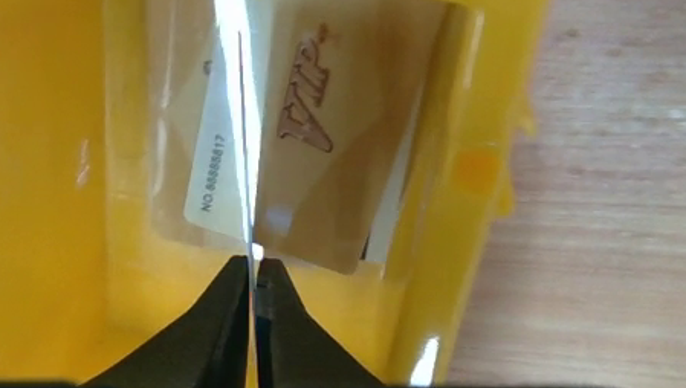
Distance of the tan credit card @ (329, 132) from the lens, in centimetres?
17.8 centimetres
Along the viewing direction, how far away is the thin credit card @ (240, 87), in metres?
0.177 metres
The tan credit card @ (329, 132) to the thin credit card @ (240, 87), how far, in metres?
0.027 metres
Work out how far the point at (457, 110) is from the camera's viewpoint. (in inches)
4.1 inches
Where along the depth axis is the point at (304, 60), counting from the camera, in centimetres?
17.1 centimetres
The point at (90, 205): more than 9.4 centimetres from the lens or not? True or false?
True
